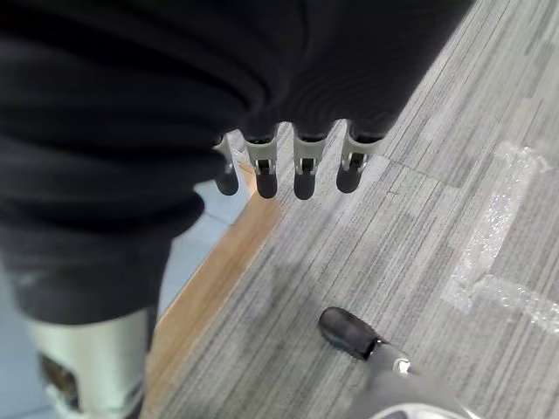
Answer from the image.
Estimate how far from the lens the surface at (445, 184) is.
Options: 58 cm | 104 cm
58 cm
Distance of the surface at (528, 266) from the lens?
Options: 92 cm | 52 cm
52 cm
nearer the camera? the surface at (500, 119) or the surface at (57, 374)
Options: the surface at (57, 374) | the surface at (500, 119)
the surface at (57, 374)
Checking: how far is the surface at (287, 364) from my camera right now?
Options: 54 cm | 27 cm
54 cm
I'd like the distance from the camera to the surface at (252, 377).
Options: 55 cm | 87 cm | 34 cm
55 cm
